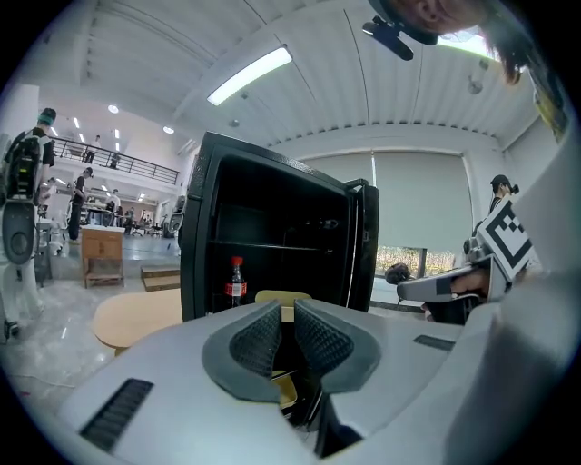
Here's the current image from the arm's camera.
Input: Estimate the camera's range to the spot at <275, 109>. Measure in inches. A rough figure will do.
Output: Close to 59 in.
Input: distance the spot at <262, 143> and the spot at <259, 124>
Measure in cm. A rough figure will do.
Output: 50 cm or so.
